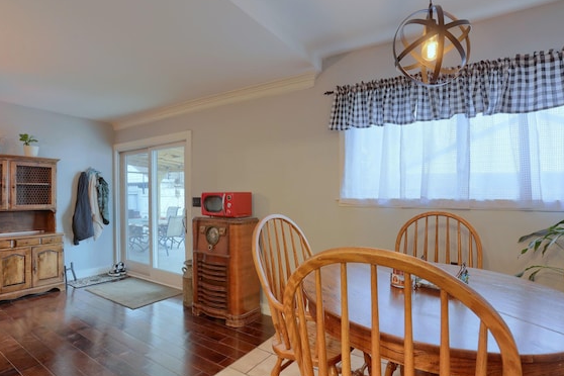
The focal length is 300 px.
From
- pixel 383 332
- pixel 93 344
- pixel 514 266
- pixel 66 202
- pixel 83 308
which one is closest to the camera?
pixel 383 332

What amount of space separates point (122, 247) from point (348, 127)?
3968 mm

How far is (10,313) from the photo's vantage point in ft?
9.69

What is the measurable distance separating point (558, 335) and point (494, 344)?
24 centimetres

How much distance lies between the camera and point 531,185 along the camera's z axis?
75.3 inches

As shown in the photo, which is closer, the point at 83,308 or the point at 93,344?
the point at 93,344

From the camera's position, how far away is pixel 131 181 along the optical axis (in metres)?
4.54

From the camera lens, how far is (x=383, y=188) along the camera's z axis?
7.87 ft

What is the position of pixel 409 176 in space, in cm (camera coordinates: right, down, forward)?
(99, -9, 231)

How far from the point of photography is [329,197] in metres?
2.69

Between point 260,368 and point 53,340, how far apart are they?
69.5 inches

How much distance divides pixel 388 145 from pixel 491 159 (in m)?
0.70

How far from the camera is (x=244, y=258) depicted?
9.16ft

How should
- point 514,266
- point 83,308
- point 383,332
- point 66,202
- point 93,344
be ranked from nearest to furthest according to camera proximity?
point 383,332, point 514,266, point 93,344, point 83,308, point 66,202

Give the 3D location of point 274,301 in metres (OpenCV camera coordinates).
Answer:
(-0.03, 0.47, 1.23)

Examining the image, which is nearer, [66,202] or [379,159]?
[379,159]

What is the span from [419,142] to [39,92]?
3895mm

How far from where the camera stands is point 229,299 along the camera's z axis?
274 cm

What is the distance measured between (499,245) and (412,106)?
1.14m

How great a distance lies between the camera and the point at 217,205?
296cm

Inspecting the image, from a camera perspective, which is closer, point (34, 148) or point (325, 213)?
point (325, 213)

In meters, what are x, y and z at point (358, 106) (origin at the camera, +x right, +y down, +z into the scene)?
(0.63, -0.67, 2.45)

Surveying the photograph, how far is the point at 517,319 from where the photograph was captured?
94 centimetres
